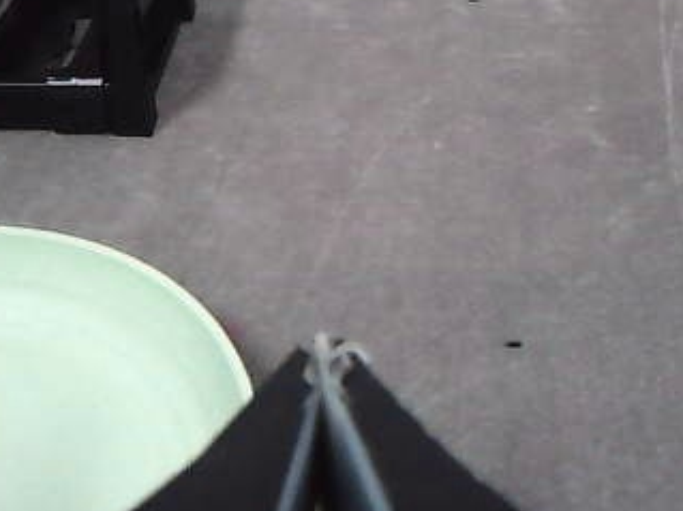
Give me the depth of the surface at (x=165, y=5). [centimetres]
43.2 cm
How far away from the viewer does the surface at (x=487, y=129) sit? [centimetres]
38.9 cm
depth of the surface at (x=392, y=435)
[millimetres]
103 mm
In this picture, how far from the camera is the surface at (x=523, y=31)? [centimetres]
45.4 cm
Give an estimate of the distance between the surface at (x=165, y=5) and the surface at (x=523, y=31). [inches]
6.6 in
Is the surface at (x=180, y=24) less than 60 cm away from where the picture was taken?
yes
